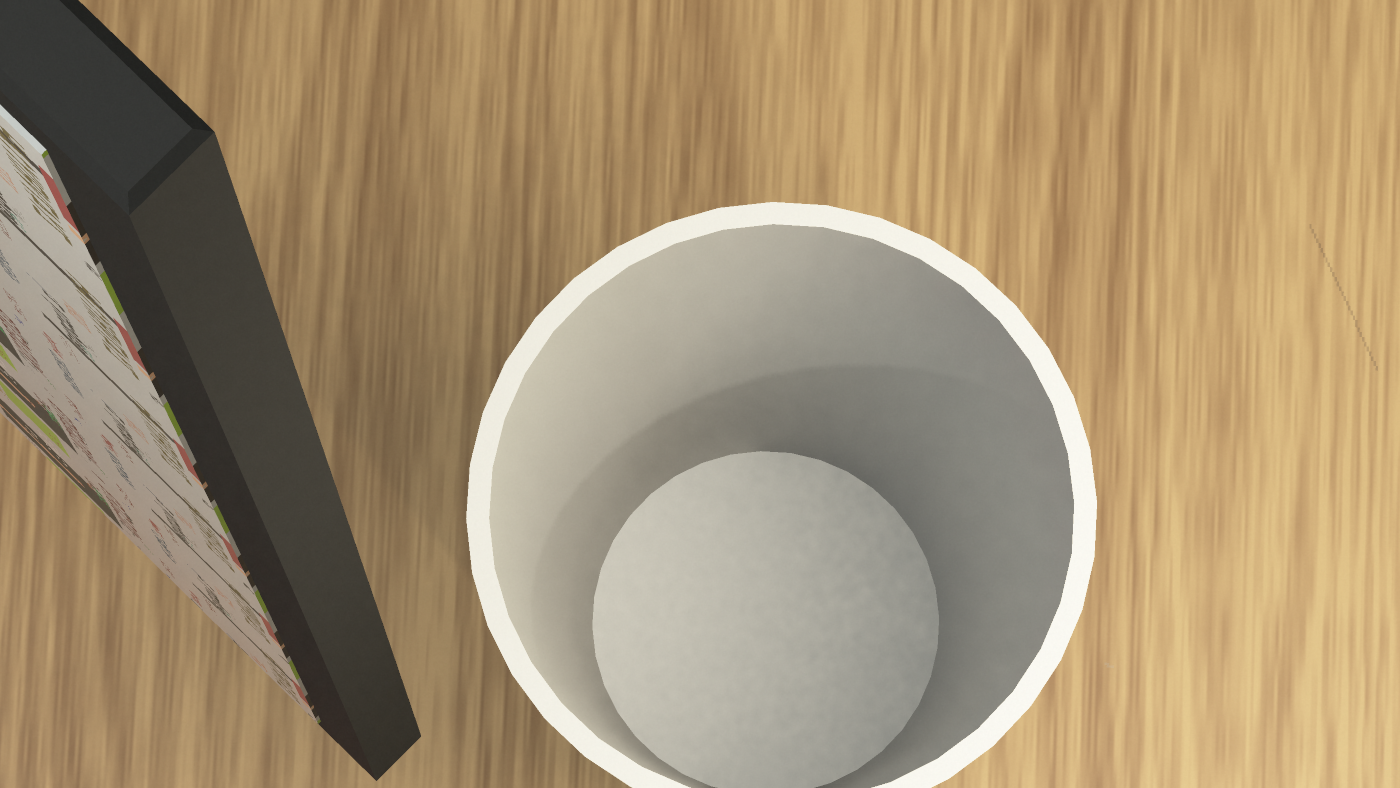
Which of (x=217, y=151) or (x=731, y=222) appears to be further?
(x=731, y=222)

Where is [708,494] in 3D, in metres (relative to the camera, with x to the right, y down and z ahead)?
(0.001, 0.015, 0.853)

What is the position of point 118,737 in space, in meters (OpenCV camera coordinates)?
(-0.087, 0.052, 0.850)

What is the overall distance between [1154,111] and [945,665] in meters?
0.095

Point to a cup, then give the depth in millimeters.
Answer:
[781,506], 853 millimeters

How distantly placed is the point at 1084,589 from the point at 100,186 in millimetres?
379

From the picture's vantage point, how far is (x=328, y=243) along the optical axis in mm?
863

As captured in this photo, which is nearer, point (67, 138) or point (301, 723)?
point (67, 138)

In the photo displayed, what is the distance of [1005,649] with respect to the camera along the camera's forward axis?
77.7cm

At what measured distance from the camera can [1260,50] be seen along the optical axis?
0.870m

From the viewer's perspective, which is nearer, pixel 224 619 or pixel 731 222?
pixel 224 619

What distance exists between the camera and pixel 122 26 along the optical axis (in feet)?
2.851

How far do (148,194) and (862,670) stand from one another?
18.86 inches

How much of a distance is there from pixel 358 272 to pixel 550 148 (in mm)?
35

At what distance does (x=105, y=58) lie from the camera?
1.237ft

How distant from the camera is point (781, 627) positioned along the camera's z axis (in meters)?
0.849

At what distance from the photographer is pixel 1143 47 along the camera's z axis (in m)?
0.870

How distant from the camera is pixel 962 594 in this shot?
0.829 m
